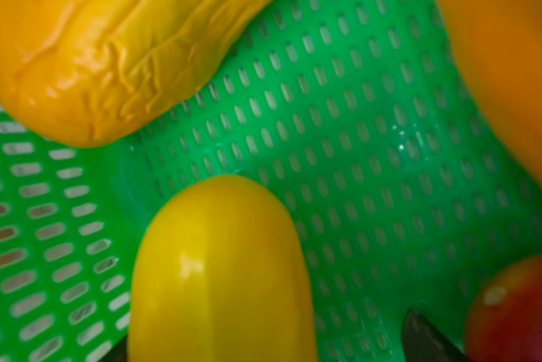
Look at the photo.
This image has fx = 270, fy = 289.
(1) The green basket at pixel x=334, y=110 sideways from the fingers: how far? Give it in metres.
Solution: 0.018 metres right
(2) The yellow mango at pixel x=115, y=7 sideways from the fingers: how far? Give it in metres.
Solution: 0.044 metres left
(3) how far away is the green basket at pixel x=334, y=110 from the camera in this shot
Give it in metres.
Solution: 0.102 metres
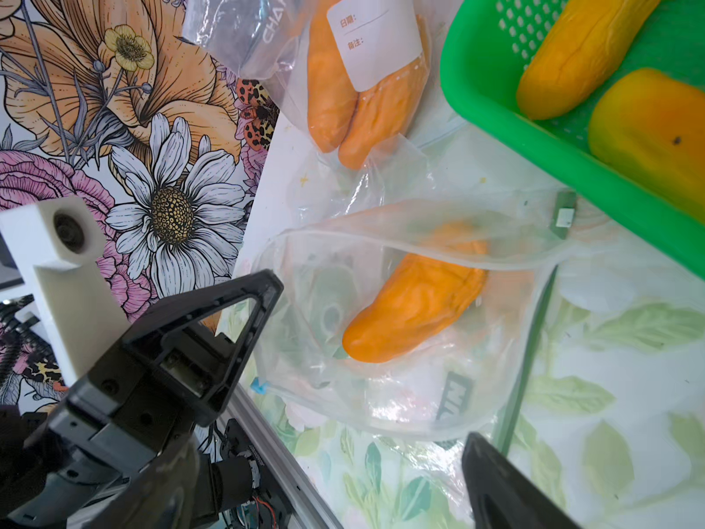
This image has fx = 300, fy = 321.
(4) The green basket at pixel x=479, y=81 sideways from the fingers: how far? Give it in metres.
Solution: 0.114 metres right
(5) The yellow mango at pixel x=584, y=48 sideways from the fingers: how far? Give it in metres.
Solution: 0.177 metres right
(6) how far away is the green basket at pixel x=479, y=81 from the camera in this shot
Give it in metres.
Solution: 0.230 metres
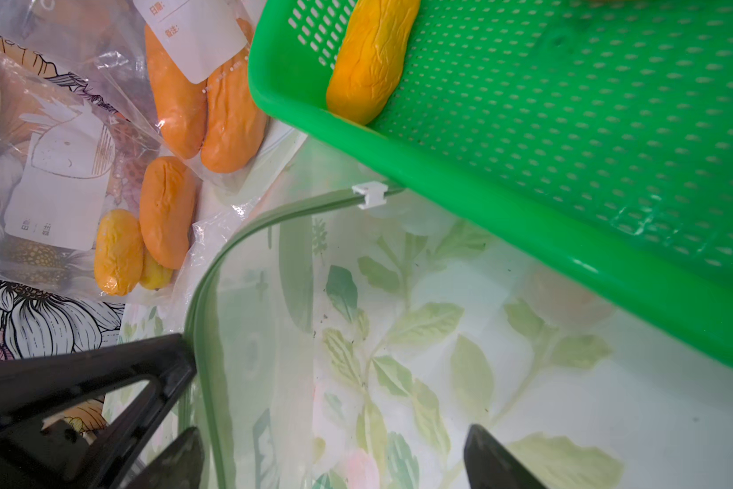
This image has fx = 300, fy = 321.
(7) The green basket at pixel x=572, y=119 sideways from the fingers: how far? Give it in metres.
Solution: 0.142 metres right
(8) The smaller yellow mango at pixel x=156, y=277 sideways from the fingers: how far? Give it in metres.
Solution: 0.255 metres left
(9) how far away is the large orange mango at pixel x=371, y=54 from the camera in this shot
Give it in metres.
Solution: 0.228 metres
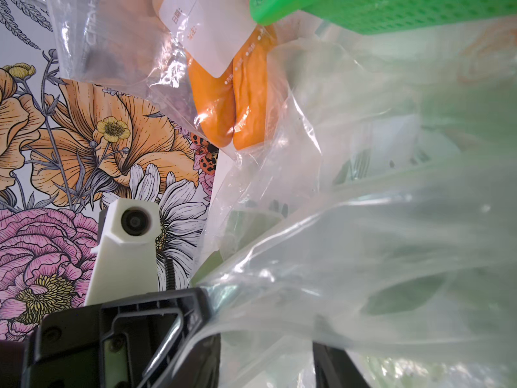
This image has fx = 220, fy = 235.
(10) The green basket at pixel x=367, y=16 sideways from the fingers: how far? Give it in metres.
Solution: 0.065 metres right
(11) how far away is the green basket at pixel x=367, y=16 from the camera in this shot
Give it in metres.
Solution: 0.142 metres
